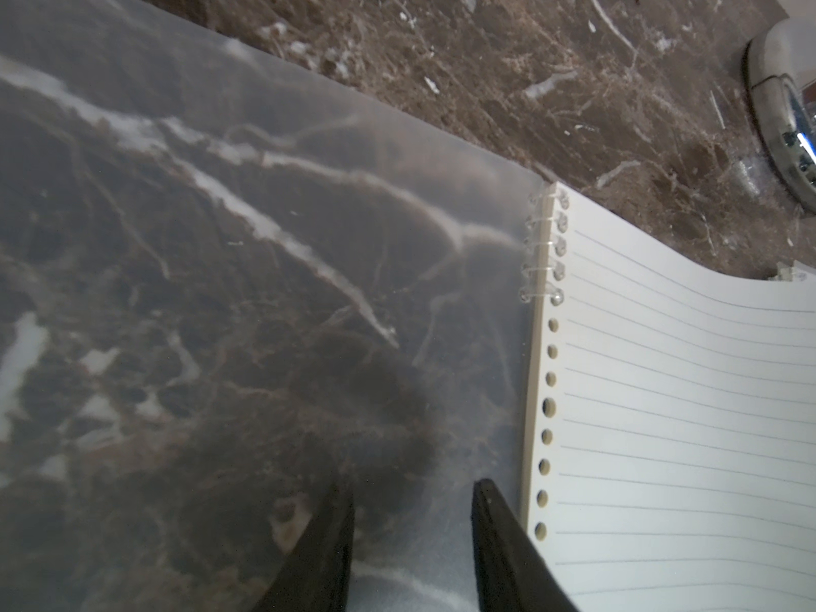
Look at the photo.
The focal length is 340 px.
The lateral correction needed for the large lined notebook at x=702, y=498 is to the right.
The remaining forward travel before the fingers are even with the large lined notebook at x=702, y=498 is 41 mm.
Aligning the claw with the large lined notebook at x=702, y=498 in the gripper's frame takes 134 mm right and 58 mm down.
